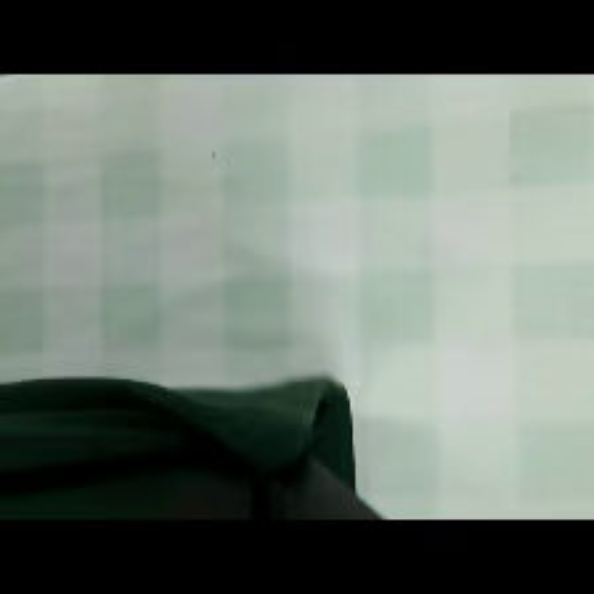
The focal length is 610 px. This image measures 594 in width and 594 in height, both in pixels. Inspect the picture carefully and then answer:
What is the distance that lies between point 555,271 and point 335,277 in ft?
0.376

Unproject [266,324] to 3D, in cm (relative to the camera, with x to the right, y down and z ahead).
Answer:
(0.5, -0.3, 35.1)

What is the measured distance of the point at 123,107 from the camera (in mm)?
381

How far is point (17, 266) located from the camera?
0.390 meters

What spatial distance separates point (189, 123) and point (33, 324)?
0.524 ft

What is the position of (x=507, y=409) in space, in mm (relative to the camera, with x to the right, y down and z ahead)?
(131, 41, 319)

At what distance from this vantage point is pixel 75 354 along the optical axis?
1.237 feet

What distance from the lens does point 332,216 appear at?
0.350 meters

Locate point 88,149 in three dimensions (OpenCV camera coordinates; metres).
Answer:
(-0.107, -0.114, 0.384)

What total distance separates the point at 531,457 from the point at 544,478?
0.012m

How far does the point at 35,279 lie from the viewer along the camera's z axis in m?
0.387

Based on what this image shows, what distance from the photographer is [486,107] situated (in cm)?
33.6

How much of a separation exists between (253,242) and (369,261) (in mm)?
69

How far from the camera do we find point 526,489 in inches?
12.28

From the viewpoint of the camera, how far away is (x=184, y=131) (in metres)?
0.373

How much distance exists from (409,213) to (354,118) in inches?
2.57

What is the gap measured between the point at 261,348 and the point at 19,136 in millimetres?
214

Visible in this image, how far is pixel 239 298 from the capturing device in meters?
0.356
